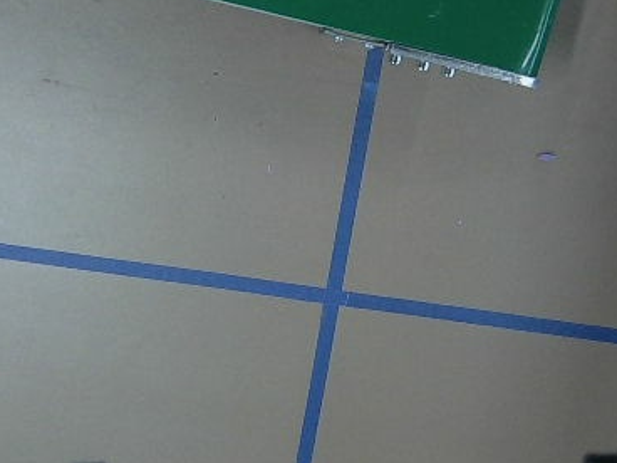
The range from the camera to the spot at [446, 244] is 490 mm.
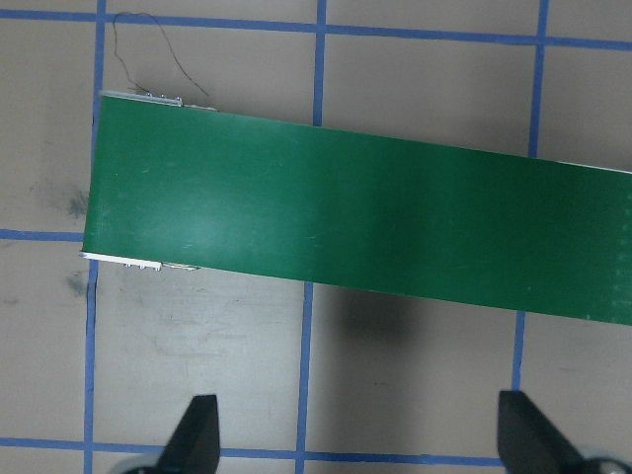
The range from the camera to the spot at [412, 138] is 509 mm.
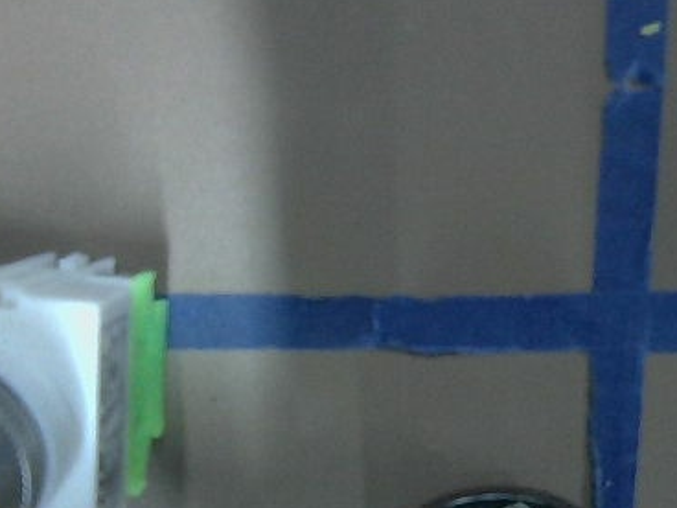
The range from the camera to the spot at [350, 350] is 148 mm.
